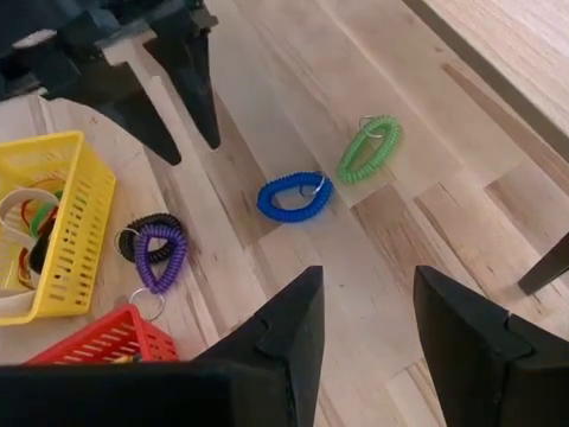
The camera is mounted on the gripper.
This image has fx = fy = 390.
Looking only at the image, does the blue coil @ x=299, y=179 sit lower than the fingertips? No.
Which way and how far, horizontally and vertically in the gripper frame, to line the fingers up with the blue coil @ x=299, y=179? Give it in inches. 1.7 inches to the left and 1.1 inches down.
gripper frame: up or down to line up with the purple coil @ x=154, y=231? Down.
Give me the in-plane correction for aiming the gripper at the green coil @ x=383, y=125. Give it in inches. 1.0 inches to the right and 0.5 inches up.
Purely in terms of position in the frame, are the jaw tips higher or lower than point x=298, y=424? Higher.
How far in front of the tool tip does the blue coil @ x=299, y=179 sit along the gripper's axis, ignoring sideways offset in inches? 8.1 inches.
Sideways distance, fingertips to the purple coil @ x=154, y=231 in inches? 6.2 inches to the left.
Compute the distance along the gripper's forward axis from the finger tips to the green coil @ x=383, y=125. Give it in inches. 8.9 inches.
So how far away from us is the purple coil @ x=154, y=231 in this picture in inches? 12.0 inches.
